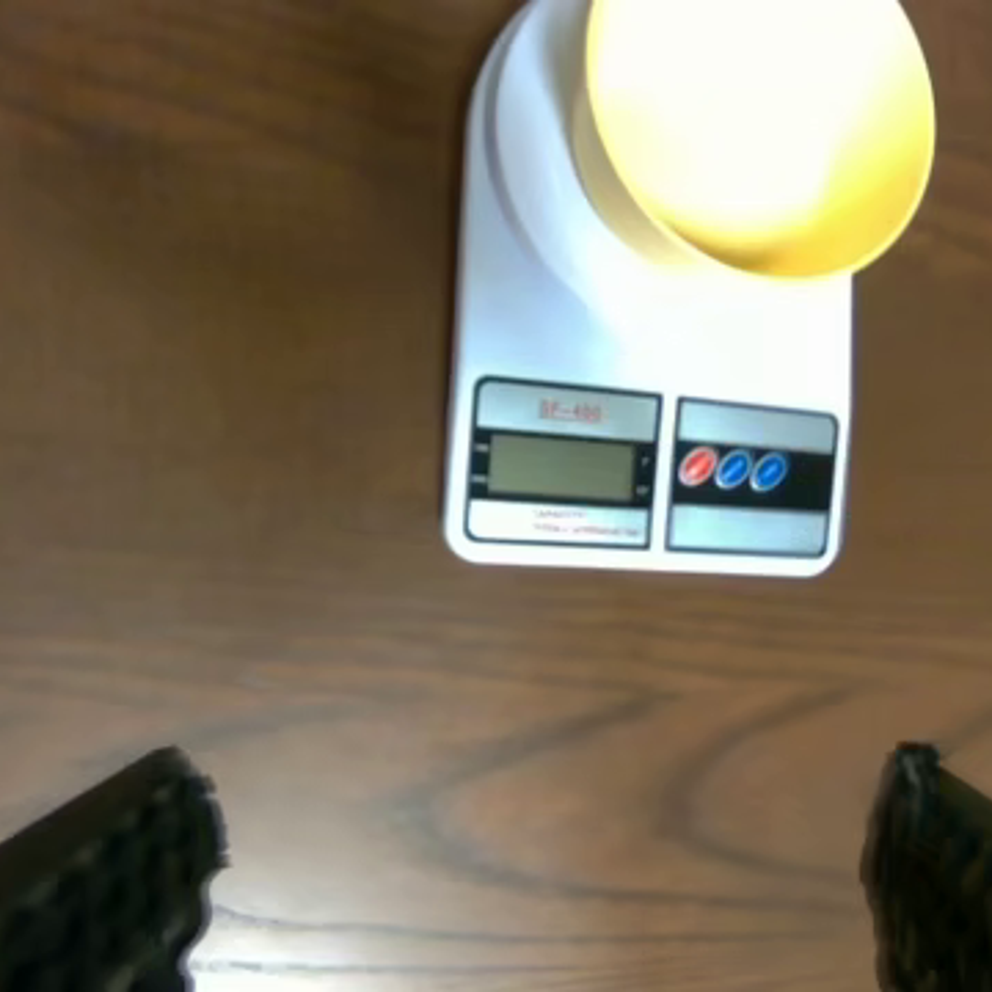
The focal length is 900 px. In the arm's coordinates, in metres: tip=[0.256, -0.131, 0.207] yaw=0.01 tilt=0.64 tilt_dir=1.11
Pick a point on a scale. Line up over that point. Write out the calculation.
Scale: at (657, 414)
Going straight down, the gripper lands at: (338, 663)
Gap right in the picture: about 0.105 m
Gap up in the picture: about 0.087 m
Picture right, in the arm's axes = (cos(yaw), sin(yaw)) = (cos(0.01), sin(0.01)) = (1.000, 0.010)
Picture up, in the arm's axes = (-sin(yaw), cos(yaw)) = (-0.010, 1.000)
Move = gap right * picture right + gap up * picture up = 0.105 * (1.000, 0.010) + 0.087 * (-0.010, 1.000) = (0.104, 0.088) m
New position = tip + move = (0.256, -0.131) + (0.104, 0.088) = (0.360, -0.043) m
Length of the move = sqrt(0.104^2 + 0.088^2) = 0.136 m
Lined up before moving (within 0.02 m)? 0.136 >= 0.02, so no
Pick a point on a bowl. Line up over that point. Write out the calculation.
Bowl: at (756, 125)
Going straight down, the gripper lands at: (338, 663)
Gap right in the picture: about 0.132 m
Gap up in the picture: about 0.189 m
Picture right, in the arm's axes = (cos(yaw), sin(yaw)) = (cos(0.01), sin(0.01)) = (1.000, 0.010)
Picture up, in the arm's axes = (-sin(yaw), cos(yaw)) = (-0.010, 1.000)
Move = gap right * picture right + gap up * picture up = 0.132 * (1.000, 0.010) + 0.189 * (-0.010, 1.000) = (0.130, 0.190) m
New position = tip + move = (0.256, -0.131) + (0.130, 0.190) = (0.386, 0.059) m
Length of the move = sqrt(0.130^2 + 0.190^2) = 0.230 m
Lined up before moving (within 0.02 m)? 0.230 >= 0.02, so no
